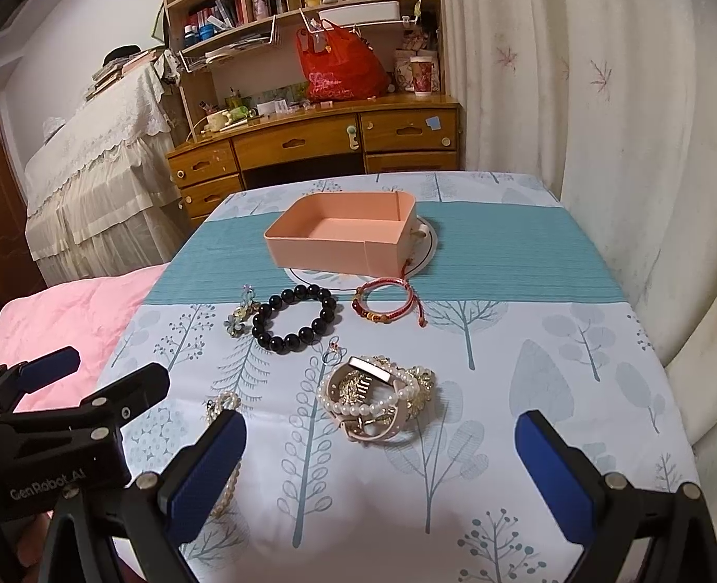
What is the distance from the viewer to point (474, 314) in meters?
0.30

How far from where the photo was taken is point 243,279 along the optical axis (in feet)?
1.33

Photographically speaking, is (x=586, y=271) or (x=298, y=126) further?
(x=298, y=126)

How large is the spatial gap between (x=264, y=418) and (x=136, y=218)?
1412 millimetres

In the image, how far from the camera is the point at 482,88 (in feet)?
2.10

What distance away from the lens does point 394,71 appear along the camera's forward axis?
1206 mm

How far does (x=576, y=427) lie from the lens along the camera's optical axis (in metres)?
0.19

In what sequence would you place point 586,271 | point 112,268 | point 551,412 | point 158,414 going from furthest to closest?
point 112,268, point 586,271, point 158,414, point 551,412

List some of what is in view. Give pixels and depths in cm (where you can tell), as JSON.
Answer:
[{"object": "flower brooch", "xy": [239, 317], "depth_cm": 34.2}, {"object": "red cord bracelet", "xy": [385, 301]}, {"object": "small ring", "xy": [334, 348]}, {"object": "pearl necklace", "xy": [222, 403]}, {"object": "black bead bracelet", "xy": [295, 323]}, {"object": "empty pink box", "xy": [341, 239]}]

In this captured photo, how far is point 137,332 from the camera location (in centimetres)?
36.4

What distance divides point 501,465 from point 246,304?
30.1cm

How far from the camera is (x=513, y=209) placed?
1.474 feet

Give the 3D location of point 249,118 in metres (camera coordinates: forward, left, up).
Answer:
(1.222, 0.494, 0.779)

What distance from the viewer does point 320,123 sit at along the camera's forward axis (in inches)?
40.23

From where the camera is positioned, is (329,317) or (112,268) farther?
(112,268)

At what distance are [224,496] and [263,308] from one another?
198mm

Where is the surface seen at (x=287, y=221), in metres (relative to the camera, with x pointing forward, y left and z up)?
(0.433, 0.100, 0.099)

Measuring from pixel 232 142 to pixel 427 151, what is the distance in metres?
0.73
